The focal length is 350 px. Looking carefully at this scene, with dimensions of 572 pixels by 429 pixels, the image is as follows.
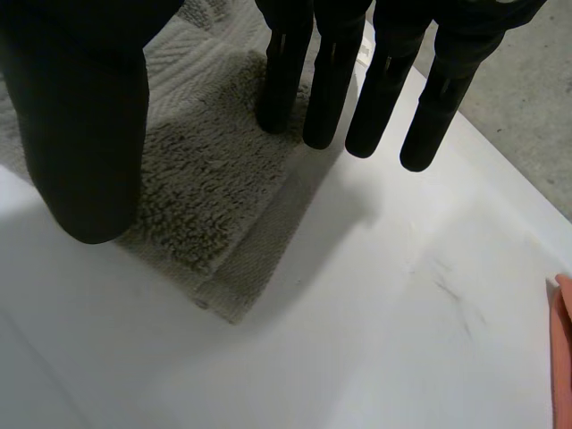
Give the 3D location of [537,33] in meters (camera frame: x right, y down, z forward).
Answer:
(0.311, -0.218, 0.427)

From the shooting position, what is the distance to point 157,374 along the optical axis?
0.306 ft

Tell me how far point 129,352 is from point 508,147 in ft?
1.777

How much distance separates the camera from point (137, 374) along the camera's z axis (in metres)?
0.091

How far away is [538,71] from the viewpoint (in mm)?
439

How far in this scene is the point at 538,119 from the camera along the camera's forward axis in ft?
1.499

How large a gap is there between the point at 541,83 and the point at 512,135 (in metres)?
0.069

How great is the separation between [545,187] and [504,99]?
13.4 cm

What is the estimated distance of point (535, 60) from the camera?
0.436m

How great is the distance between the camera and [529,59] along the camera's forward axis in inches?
17.30

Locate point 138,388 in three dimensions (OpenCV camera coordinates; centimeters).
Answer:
(-3.7, 4.5, 8.9)

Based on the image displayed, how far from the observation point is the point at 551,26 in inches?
16.41

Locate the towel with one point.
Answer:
(206, 178)

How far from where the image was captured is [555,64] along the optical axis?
428 mm

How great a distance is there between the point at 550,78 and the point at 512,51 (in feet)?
0.187
